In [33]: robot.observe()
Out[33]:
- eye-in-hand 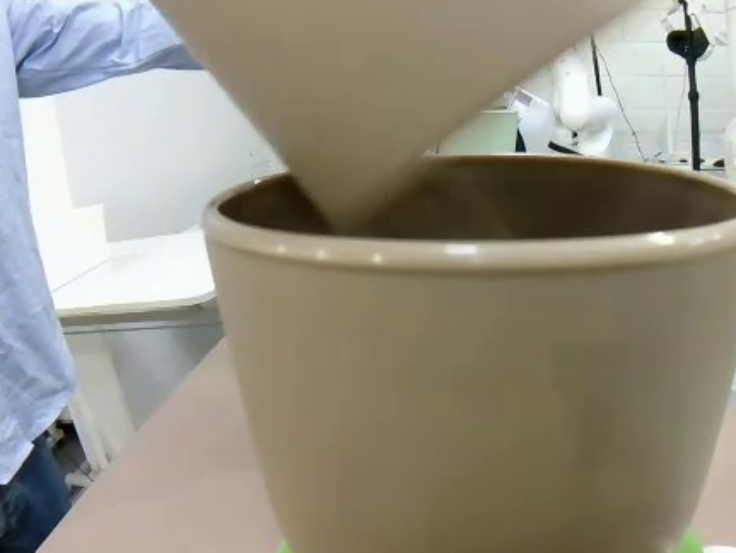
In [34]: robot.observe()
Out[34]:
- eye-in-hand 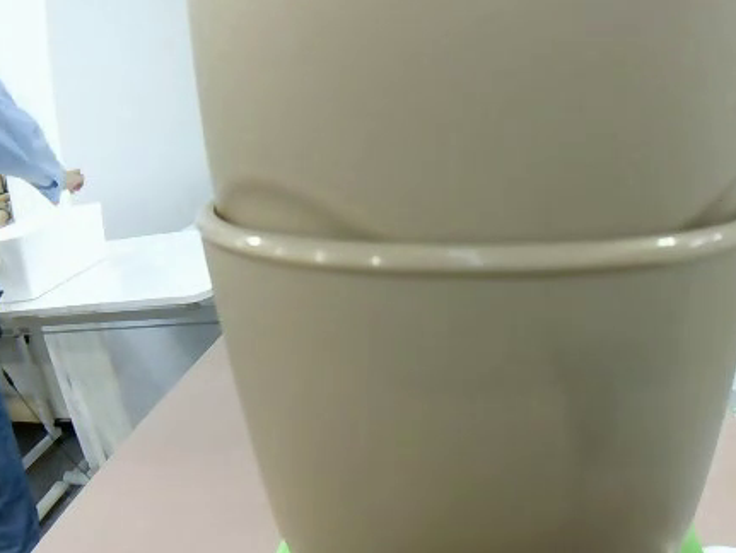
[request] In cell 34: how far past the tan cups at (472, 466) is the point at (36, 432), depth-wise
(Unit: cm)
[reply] Depth difference is 242 cm.
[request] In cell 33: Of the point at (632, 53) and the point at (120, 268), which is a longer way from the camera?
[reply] The point at (632, 53) is further.
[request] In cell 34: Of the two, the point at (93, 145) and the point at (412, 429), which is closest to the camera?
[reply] The point at (412, 429) is nearer the lens.
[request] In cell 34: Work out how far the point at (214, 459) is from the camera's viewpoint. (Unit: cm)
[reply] Its depth is about 55 cm.
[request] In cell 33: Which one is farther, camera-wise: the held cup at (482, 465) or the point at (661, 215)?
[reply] That would be the point at (661, 215).
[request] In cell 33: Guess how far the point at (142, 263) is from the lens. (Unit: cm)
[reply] I'd say 145 cm.
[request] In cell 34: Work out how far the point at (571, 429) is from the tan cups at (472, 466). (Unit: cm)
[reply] Approximately 1 cm.
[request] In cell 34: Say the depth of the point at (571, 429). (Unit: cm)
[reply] It's about 6 cm away.
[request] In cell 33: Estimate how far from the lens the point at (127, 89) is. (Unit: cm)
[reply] It's about 223 cm away.
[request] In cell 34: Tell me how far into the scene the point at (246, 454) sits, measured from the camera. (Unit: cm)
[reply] Estimated at 55 cm.
